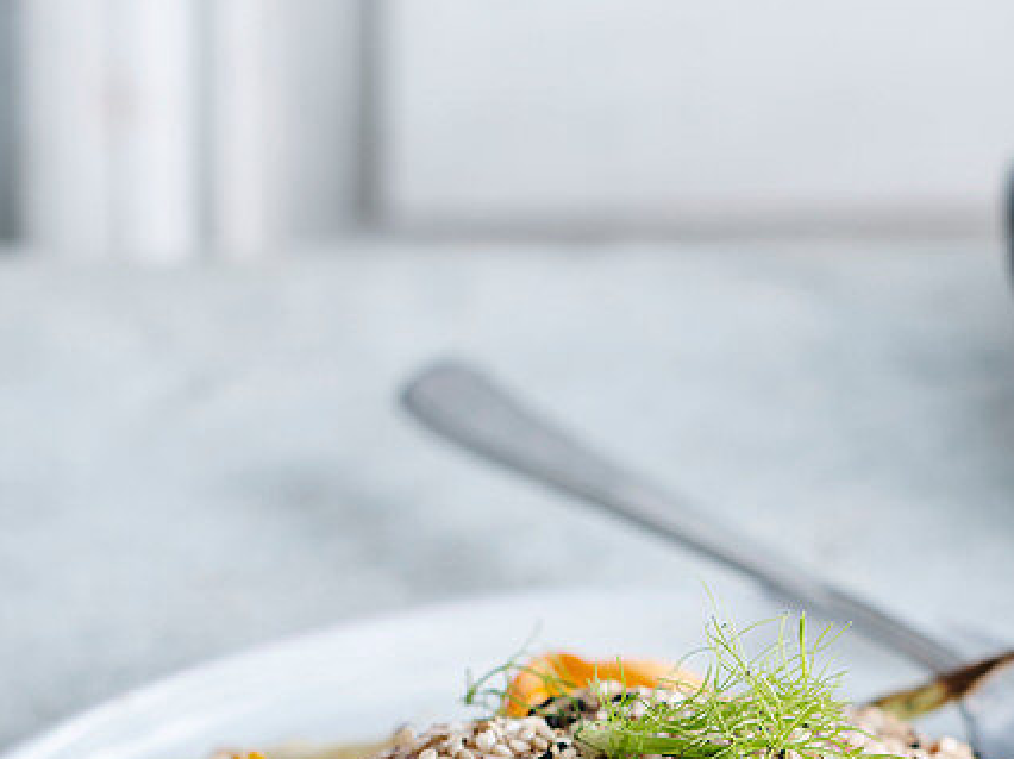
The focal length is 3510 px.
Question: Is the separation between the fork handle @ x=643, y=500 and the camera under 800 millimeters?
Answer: Yes

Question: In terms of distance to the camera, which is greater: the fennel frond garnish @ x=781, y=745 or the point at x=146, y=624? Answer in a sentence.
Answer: Ranking the fennel frond garnish @ x=781, y=745 and the point at x=146, y=624 by depth, the farther comes out as the point at x=146, y=624.

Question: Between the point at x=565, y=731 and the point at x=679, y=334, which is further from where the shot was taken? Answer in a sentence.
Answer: Of the pair the point at x=679, y=334 and the point at x=565, y=731, the one farther out is the point at x=679, y=334.

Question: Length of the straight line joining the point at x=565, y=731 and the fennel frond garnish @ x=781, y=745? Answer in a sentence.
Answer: Going straight from the point at x=565, y=731 to the fennel frond garnish @ x=781, y=745 covers 33 millimeters.

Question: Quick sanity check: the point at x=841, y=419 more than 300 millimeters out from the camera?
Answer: Yes

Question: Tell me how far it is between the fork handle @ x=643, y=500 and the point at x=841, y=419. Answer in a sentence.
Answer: The vector from the fork handle @ x=643, y=500 to the point at x=841, y=419 has a length of 124 millimeters.

